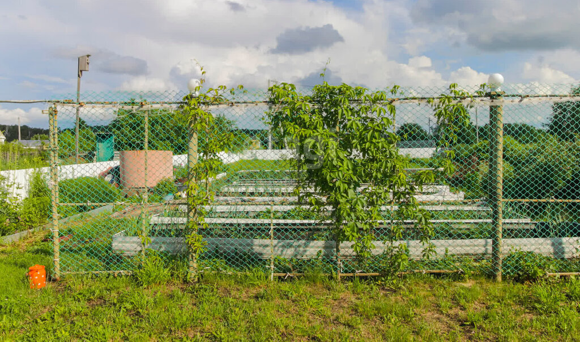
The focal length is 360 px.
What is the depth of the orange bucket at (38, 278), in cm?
385.7
